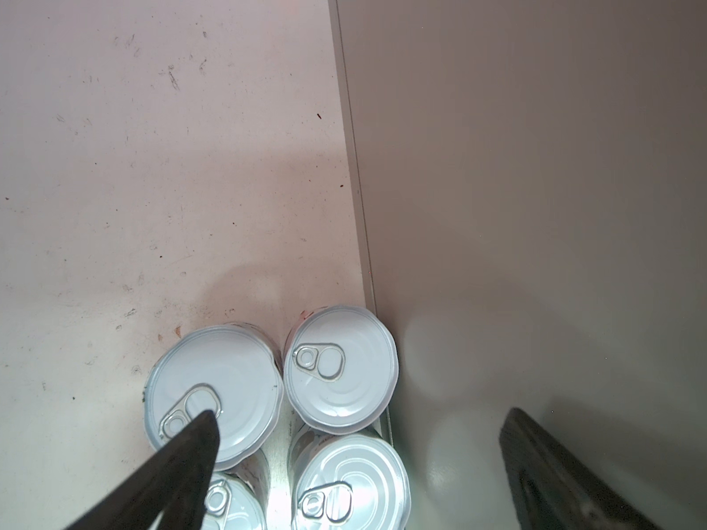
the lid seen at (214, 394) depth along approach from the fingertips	6cm
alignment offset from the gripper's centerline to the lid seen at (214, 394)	8cm left, 5cm down
